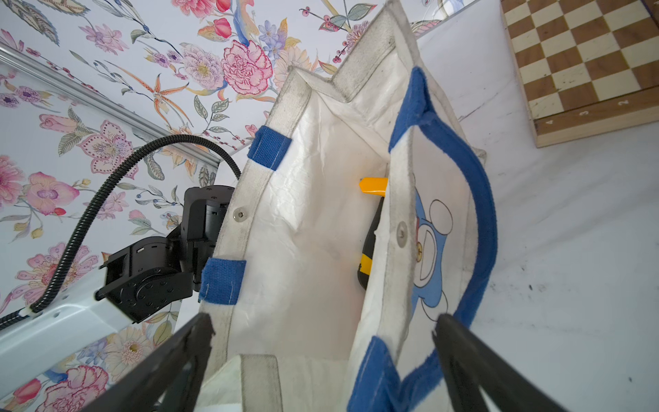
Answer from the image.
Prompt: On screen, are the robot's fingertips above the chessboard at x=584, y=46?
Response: No.

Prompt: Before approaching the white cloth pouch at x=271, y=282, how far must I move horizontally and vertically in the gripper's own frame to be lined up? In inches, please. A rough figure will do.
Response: Left 2 inches / down 4 inches.

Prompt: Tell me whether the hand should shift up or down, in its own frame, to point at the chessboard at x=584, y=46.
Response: Up.

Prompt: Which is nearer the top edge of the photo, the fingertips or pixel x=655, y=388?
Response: The fingertips.

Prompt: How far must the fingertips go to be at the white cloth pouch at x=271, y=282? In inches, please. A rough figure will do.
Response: ~6 inches.

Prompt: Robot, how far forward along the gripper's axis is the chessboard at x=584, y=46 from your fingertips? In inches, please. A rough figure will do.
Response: ~9 inches.

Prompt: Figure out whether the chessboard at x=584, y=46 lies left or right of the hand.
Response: Right.

